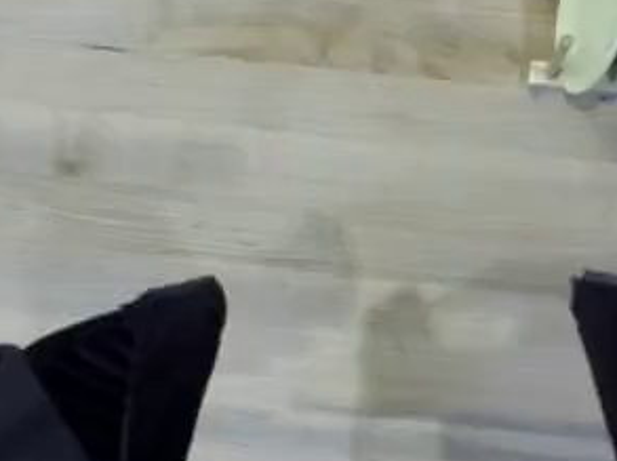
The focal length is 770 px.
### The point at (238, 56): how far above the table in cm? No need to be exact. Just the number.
0

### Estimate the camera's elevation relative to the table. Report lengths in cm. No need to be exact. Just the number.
50

